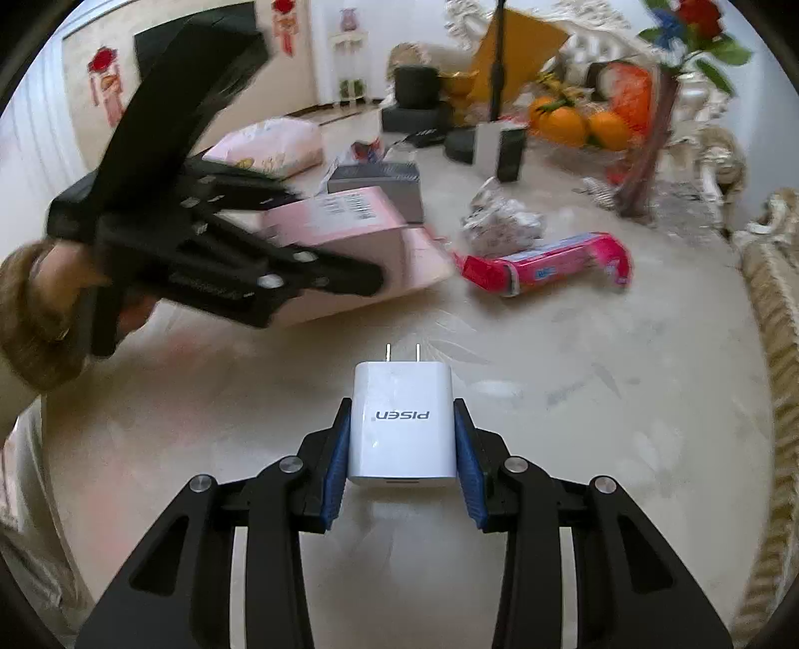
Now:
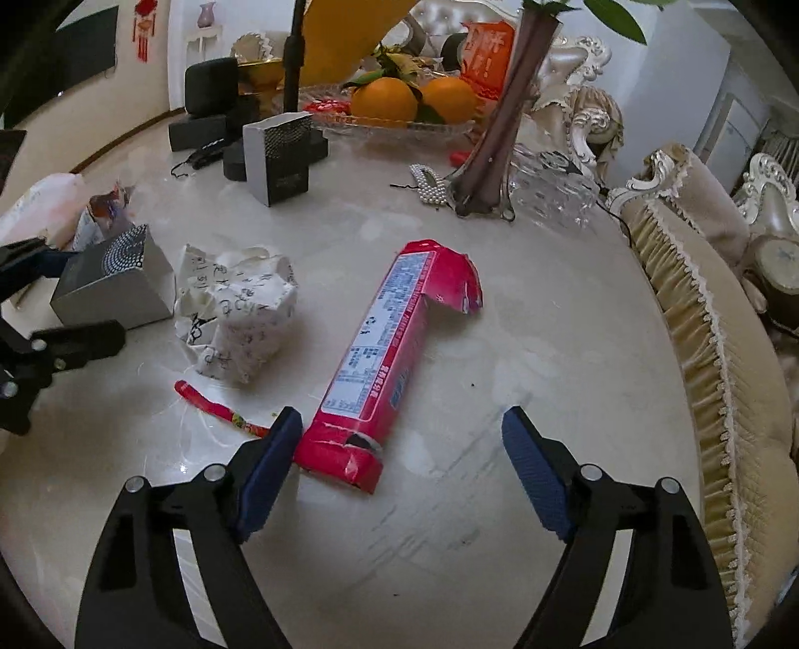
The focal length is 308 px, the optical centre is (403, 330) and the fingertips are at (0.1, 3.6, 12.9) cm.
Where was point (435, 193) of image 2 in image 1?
[604, 199]
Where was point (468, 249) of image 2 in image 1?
[626, 239]
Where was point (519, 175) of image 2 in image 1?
[658, 196]
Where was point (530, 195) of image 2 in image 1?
[665, 212]
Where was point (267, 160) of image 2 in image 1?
[500, 152]
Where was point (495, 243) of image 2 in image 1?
[642, 242]
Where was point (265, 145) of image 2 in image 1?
[500, 141]
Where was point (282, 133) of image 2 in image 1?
[511, 136]
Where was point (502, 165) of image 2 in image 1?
[647, 186]
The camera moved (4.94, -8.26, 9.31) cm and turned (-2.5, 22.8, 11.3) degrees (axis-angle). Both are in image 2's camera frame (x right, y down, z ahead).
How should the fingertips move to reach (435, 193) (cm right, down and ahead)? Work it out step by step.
Same point in image 1: (604, 199)
Lens distortion: too large to triangulate
Depth ≈ 25.2 cm
Right of the camera ≈ 2.9 cm
Down from the camera ≈ -12.1 cm
Offset = (right, down, depth) − fingertips = (2.9, -12.1, 25.2) − (0.1, 3.6, 12.9) = (2.8, -15.7, 12.3) cm
Between the fingers? no
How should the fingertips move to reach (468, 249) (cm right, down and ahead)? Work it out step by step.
Same point in image 1: (626, 239)
Lens distortion: too large to triangulate
Depth ≈ 22.1 cm
Right of the camera ≈ 4.9 cm
Down from the camera ≈ -6.0 cm
Offset = (right, down, depth) − fingertips = (4.9, -6.0, 22.1) − (0.1, 3.6, 12.9) = (4.8, -9.6, 9.2) cm
Between the fingers? no
